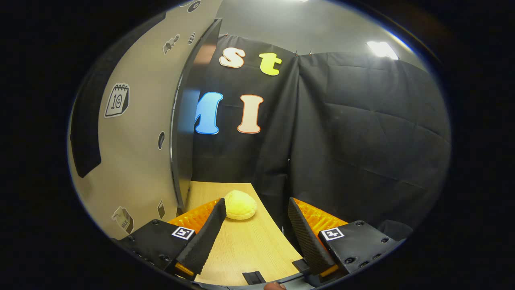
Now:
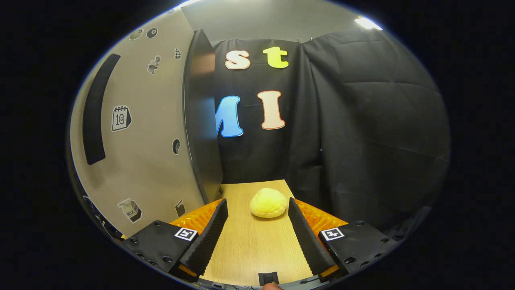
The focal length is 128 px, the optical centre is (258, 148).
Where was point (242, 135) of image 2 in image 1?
[217, 134]
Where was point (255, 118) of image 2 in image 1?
[232, 119]
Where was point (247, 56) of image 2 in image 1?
[242, 56]
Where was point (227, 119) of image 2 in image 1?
[205, 115]
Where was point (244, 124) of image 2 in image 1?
[220, 123]
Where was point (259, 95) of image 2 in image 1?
[242, 97]
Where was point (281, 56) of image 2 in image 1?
[275, 64]
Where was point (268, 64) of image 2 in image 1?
[260, 69]
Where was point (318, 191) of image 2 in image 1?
[281, 197]
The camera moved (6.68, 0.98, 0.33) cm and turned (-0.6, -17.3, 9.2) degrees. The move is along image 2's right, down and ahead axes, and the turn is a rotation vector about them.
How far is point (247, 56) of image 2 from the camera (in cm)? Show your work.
Same point in image 1: (242, 56)
Lens distortion: too large to triangulate
Depth ≈ 72.3 cm
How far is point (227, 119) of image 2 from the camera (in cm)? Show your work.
Same point in image 1: (205, 115)
Lens distortion: too large to triangulate
Depth ≈ 76.1 cm
